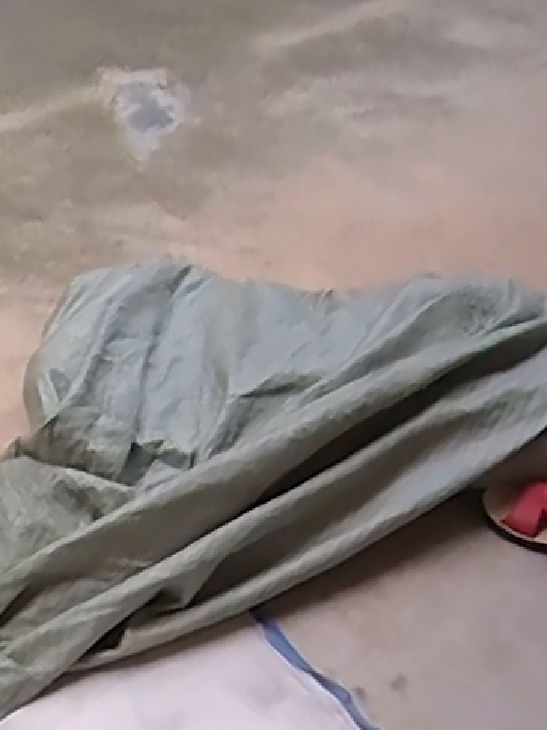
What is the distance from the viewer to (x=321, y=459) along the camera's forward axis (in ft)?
3.438

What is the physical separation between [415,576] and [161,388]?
414 mm

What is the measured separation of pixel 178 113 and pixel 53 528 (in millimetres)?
1483

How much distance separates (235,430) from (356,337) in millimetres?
300

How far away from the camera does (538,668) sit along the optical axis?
3.482 ft

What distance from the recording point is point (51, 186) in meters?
1.763

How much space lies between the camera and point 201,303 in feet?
4.324

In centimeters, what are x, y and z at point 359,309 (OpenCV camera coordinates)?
(12.7, -8.1, 131.6)

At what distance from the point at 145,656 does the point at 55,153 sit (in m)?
1.251

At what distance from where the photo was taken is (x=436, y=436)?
115.2 cm

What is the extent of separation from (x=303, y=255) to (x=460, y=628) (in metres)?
0.961

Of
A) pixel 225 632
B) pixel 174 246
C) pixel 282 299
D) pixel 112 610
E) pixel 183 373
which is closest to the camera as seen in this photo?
pixel 112 610

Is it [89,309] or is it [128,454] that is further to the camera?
[89,309]

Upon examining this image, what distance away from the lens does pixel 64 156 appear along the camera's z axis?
74.45 inches

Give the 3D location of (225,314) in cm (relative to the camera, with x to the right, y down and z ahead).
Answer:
(-7.1, -7.4, 129.1)

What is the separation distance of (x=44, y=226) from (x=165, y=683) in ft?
3.299

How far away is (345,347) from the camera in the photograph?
131.8 cm

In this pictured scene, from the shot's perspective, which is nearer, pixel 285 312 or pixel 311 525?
pixel 311 525

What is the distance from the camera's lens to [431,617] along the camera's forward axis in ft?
3.551

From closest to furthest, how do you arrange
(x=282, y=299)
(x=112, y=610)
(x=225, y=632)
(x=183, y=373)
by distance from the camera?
(x=112, y=610) → (x=225, y=632) → (x=183, y=373) → (x=282, y=299)

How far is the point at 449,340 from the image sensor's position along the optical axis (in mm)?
1267

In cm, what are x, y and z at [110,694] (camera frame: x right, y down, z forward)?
(-17.9, 36.3, 93.4)

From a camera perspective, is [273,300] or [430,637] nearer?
[430,637]
